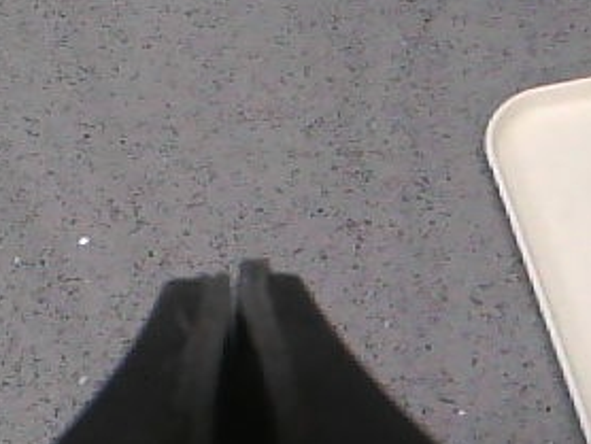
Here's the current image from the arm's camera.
Let me know the depth of pixel (30, 198). In cm, please. Roughly is fine. Answer in JSON.
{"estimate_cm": 55}

Camera distance of pixel (105, 279), in cm? Roughly is fine. Answer in JSON.
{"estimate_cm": 52}

Find the real distance, not the image one, between pixel (149, 224) and pixel (105, 279). In cm, please. Roughly is fine. Answer in JSON.
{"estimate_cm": 4}

What depth would a depth sensor at the camera report for pixel (1, 315), in cm? Roughly is fine. Answer in JSON.
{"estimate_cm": 52}

Can you tell if pixel (220, 385) is more than 6.2 cm away from the camera? Answer in JSON.
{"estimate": true}

Which is the closer of the two, pixel (313, 149) or pixel (538, 423)? Answer in JSON.
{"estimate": "pixel (538, 423)"}

the depth at pixel (149, 224), in cm? Roughly is fine. Answer in JSON.
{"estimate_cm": 53}

